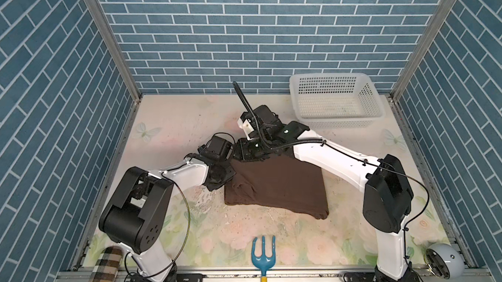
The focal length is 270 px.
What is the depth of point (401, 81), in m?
1.191
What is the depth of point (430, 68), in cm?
104.2
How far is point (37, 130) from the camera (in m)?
0.698
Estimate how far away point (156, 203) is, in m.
0.477
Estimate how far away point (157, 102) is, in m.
1.224
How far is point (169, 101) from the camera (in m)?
1.224
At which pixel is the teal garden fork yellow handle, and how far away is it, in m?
(264, 262), 0.798 m
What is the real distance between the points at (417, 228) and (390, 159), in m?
0.509
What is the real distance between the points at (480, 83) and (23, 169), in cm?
125.7
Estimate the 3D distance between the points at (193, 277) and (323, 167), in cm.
50.3
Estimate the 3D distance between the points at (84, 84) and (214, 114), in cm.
48.2
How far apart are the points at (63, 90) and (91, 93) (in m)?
0.142
